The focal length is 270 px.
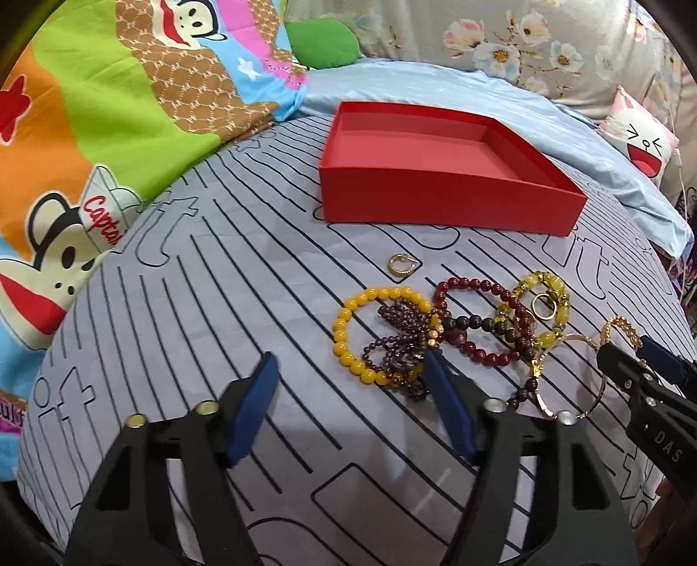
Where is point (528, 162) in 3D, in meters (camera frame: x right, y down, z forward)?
(0.218, -0.147, 0.247)

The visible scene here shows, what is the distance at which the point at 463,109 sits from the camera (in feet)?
1.25

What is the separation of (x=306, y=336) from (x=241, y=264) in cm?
7.6

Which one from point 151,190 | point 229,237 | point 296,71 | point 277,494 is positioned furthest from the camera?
point 296,71

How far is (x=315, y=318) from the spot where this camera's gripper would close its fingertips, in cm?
3.4

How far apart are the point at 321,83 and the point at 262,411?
624 mm

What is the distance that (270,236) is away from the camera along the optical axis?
20.0cm

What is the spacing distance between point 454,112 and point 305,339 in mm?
376

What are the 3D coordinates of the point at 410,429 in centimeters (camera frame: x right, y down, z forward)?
(3.0, 7.0, 11.3)

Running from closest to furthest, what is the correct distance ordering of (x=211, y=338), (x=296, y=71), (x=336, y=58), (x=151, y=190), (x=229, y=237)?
(x=211, y=338)
(x=229, y=237)
(x=151, y=190)
(x=296, y=71)
(x=336, y=58)

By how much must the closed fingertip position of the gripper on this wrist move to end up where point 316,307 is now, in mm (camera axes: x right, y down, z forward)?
(-19, -20, 29)

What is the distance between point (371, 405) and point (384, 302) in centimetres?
6.3

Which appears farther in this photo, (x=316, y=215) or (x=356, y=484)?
(x=316, y=215)

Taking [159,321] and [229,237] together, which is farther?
[229,237]

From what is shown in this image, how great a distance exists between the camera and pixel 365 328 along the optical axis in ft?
0.49

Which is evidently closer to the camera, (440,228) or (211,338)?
(211,338)

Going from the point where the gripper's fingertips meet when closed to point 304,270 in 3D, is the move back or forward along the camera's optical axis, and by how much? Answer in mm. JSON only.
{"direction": "forward", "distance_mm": 47}

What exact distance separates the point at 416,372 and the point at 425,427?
0.03 meters

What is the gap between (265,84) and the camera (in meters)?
0.39

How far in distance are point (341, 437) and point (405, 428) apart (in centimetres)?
3.1

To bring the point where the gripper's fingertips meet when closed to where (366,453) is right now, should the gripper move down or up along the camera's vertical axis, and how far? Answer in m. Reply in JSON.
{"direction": "down", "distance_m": 0.044}

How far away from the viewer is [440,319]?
0.14m

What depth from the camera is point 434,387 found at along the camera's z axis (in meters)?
0.10

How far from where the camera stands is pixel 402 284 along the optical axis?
171mm

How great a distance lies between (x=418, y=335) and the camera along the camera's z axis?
0.14 metres

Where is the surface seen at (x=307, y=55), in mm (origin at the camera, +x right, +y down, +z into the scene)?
(-150, -829, 703)

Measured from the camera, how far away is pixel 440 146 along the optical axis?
318 mm
